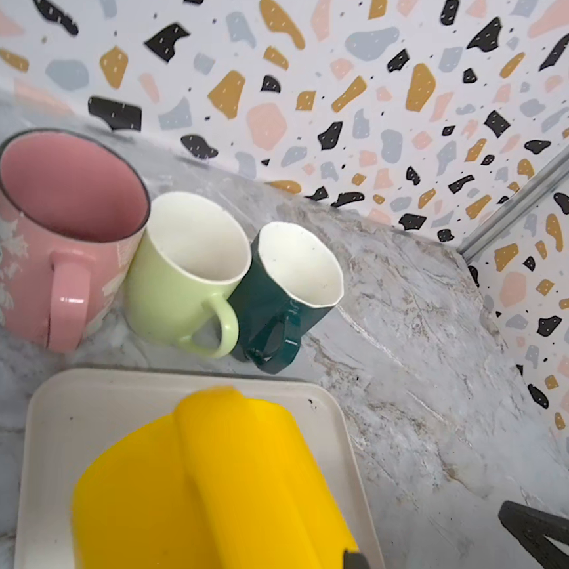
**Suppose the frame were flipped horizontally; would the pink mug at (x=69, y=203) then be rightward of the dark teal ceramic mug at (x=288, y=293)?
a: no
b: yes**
b

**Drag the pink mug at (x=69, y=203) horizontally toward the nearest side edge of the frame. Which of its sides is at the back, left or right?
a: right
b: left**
a

